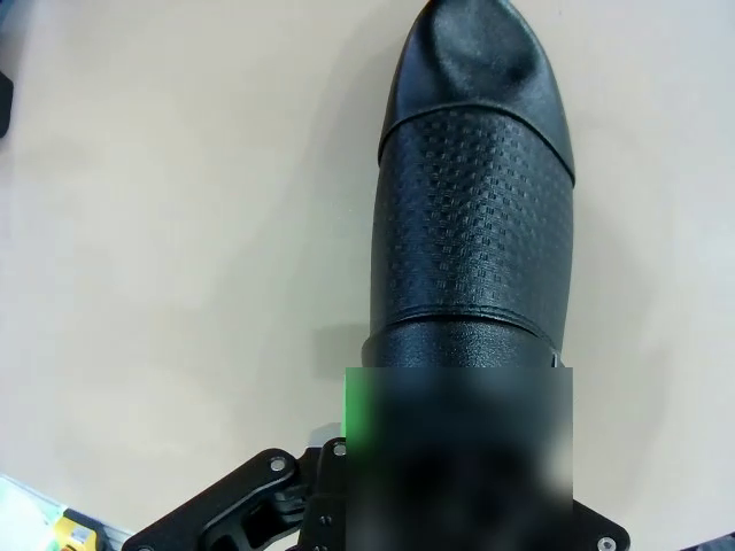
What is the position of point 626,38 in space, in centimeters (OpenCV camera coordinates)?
(13.3, -12.6, 15.8)

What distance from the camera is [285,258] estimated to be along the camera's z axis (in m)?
0.203

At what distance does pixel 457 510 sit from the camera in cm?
8.0

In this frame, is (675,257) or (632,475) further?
(632,475)

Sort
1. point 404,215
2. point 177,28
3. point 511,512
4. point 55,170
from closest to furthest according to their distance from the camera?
point 511,512, point 404,215, point 177,28, point 55,170

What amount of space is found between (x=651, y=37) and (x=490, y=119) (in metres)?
0.128

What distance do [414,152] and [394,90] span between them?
34mm

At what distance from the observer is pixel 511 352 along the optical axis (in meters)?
0.117

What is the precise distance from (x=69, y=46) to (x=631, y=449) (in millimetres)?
434

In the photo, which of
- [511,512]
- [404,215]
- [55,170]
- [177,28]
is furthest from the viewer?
[55,170]

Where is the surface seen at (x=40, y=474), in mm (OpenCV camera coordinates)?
(-304, 178, 275)

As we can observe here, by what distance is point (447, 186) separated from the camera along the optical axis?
5.39 inches

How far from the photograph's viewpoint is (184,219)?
0.663 ft

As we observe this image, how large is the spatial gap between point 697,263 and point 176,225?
0.287m

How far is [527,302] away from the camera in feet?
0.426

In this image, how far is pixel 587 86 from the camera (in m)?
0.168

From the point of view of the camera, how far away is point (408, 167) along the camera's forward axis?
0.144m

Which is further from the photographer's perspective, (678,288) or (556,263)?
(678,288)

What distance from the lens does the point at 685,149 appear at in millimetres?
169

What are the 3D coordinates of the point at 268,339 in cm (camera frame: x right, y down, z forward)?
(-5.1, 2.9, 21.4)

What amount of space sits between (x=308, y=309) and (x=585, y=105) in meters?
0.171

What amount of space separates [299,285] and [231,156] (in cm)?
7.2

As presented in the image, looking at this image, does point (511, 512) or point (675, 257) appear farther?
point (675, 257)
